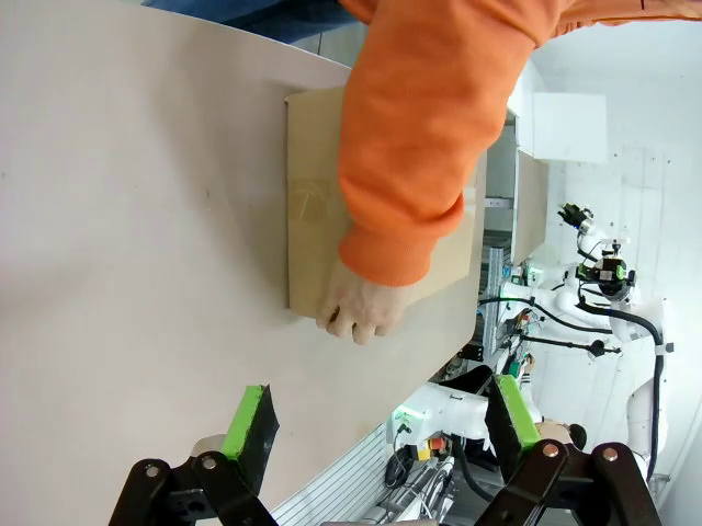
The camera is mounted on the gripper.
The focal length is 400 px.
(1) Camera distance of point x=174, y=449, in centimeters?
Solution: about 35 centimeters
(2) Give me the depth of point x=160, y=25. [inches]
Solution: about 11 inches
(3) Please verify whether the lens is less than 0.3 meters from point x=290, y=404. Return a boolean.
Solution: false
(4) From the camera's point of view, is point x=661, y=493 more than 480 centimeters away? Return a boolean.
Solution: false
